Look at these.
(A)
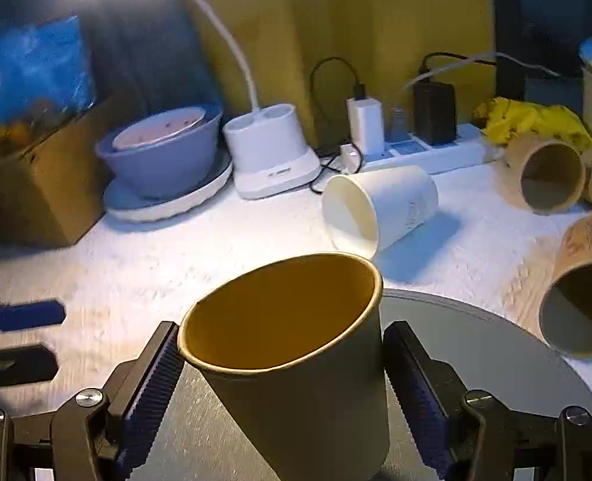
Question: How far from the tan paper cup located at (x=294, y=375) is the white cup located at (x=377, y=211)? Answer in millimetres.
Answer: Taking depth into account, the white cup located at (x=377, y=211) and the tan paper cup located at (x=294, y=375) are 182 mm apart.

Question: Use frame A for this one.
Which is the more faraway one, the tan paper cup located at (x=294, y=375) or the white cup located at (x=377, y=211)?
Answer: Of the tan paper cup located at (x=294, y=375) and the white cup located at (x=377, y=211), the camera is farther from the white cup.

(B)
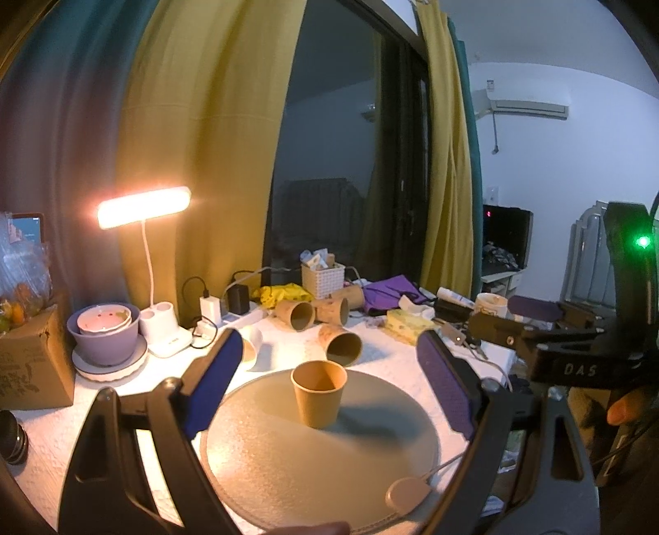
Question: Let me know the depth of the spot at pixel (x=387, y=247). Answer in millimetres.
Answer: The distance between the lens and the spot at pixel (x=387, y=247) is 1307 mm.

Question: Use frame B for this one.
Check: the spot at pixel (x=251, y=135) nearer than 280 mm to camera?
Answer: No.

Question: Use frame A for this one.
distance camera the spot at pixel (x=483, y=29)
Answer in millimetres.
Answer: The depth of the spot at pixel (x=483, y=29) is 319 mm.

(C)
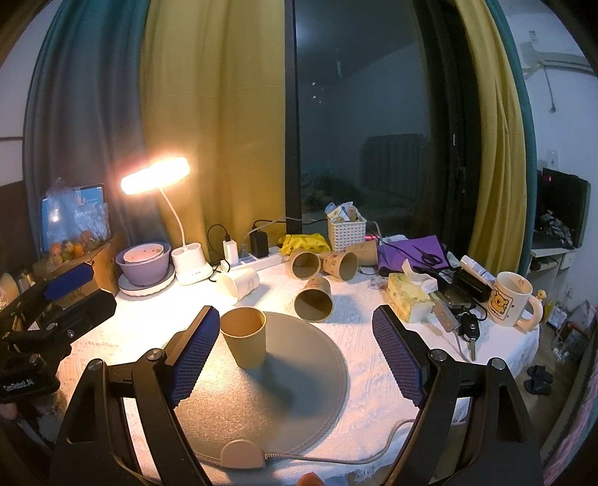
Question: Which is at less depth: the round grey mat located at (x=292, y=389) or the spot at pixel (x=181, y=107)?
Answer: Depth-wise, of the round grey mat located at (x=292, y=389) and the spot at pixel (x=181, y=107), the nearer is the round grey mat located at (x=292, y=389).

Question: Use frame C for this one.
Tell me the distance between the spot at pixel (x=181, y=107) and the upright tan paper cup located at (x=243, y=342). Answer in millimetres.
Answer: The distance from the spot at pixel (x=181, y=107) to the upright tan paper cup located at (x=243, y=342) is 531 mm.

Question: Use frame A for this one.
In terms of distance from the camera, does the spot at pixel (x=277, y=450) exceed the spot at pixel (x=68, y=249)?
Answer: No.

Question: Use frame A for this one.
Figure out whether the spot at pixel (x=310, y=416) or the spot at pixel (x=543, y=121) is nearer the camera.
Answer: Between the spot at pixel (x=310, y=416) and the spot at pixel (x=543, y=121), the nearer to the camera turns out to be the spot at pixel (x=310, y=416).

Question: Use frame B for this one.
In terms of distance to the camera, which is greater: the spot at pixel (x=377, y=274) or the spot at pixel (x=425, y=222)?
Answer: For the spot at pixel (x=377, y=274) versus the spot at pixel (x=425, y=222), the deeper object is the spot at pixel (x=377, y=274).

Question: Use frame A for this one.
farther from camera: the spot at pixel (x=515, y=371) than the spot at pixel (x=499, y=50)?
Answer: No.

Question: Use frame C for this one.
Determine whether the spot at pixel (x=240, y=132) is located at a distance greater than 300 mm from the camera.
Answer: Yes.

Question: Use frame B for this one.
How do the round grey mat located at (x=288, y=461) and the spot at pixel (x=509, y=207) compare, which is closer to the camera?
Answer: In the comparison between the round grey mat located at (x=288, y=461) and the spot at pixel (x=509, y=207), the closer to the camera is the round grey mat located at (x=288, y=461).

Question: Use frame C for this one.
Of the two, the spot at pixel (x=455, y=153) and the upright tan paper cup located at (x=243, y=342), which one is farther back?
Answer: When the spot at pixel (x=455, y=153) and the upright tan paper cup located at (x=243, y=342) are compared by camera distance, the farther is the spot at pixel (x=455, y=153).

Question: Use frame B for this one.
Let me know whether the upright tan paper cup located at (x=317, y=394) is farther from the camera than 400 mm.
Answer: No.

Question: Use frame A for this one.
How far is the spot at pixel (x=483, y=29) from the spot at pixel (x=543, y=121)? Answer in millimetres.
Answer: Going straight from the spot at pixel (x=483, y=29) to the spot at pixel (x=543, y=121) covers 123 mm.

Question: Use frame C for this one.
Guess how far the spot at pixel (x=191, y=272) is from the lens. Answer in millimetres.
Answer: The estimated depth of the spot at pixel (x=191, y=272) from the camera is 581 mm.

